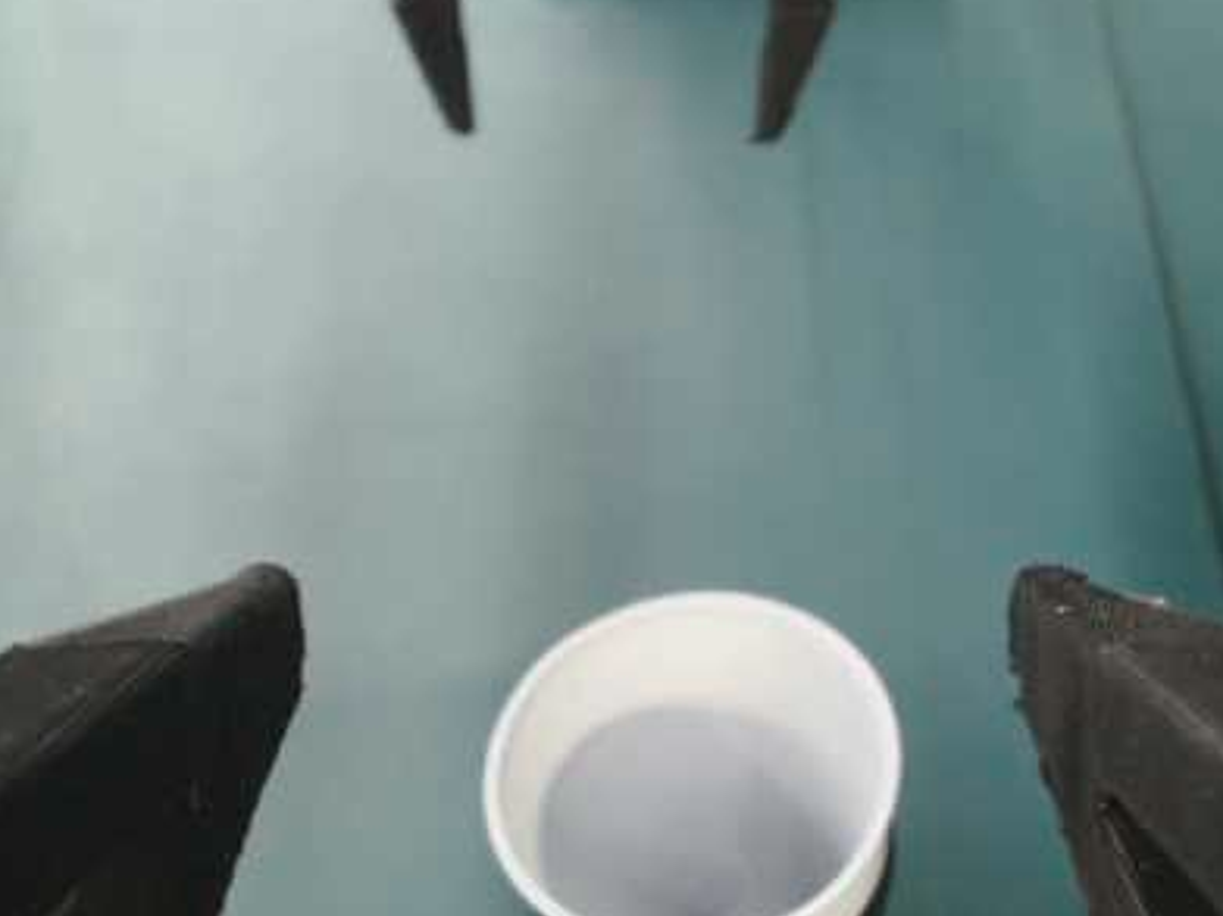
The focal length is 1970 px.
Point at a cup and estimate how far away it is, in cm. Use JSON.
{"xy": [699, 754], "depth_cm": 41.0}
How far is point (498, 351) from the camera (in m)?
0.549
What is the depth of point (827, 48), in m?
0.635
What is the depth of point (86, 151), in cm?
59.7
